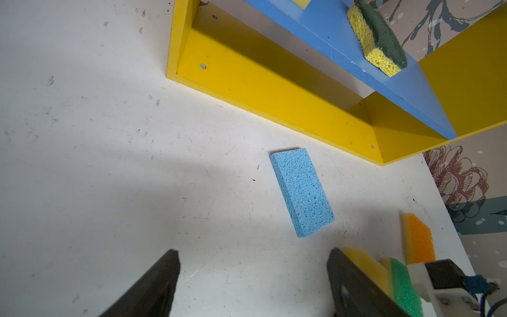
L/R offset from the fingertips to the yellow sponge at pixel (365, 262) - Right by 16.9cm
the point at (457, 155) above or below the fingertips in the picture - Above
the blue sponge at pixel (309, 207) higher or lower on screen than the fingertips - Higher
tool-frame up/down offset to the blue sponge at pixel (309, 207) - Down by 9.9cm
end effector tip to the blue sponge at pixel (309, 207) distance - 19.4cm
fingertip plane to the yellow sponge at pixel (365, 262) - 10.7cm
